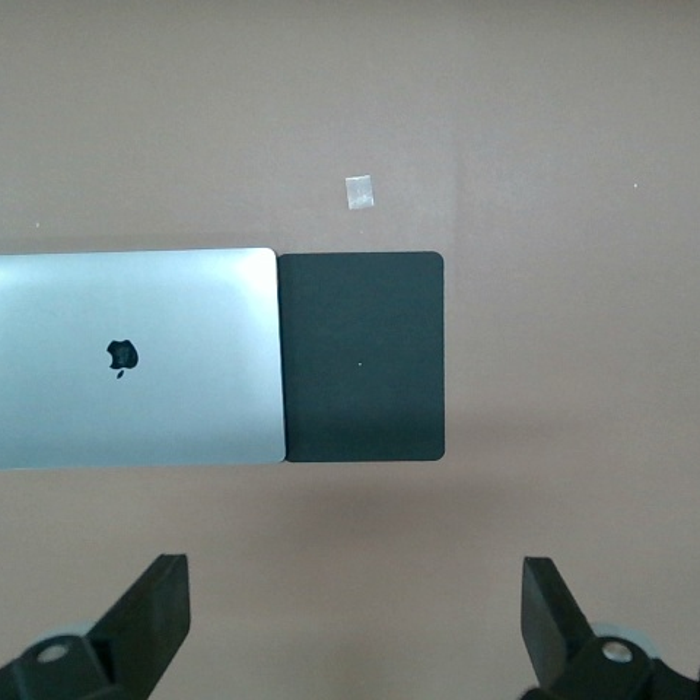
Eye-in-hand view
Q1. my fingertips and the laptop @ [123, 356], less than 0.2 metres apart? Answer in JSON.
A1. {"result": false}

